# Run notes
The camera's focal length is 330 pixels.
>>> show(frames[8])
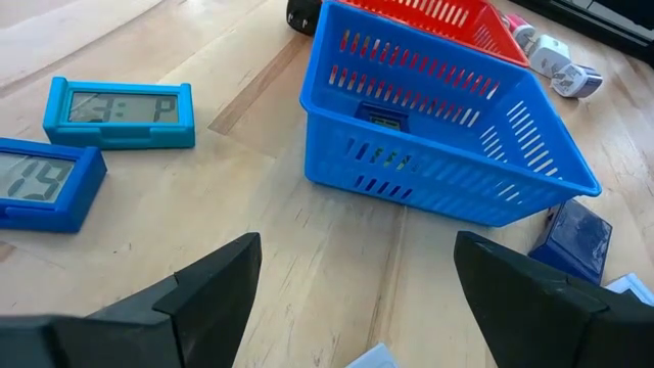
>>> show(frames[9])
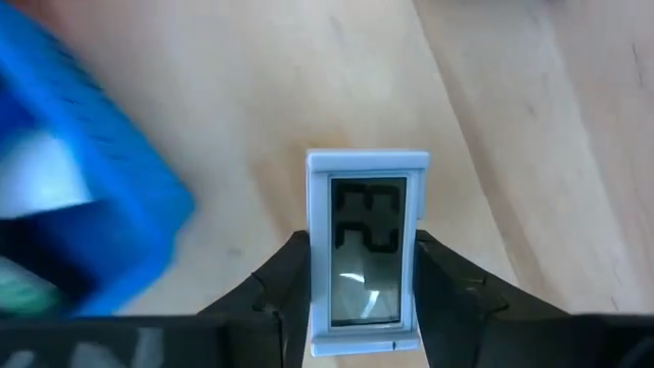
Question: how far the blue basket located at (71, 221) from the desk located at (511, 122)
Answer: 0.189 m

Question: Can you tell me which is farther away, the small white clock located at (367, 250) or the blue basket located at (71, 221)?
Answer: the blue basket

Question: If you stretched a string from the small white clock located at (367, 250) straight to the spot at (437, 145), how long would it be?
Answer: 0.066 m

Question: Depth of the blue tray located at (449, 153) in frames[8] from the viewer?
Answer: 0.145 m

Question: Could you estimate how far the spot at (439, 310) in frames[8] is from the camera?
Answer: 0.160 m

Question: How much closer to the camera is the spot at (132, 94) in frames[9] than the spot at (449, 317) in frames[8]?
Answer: 0.023 m

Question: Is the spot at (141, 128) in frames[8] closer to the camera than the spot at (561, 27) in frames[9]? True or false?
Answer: false

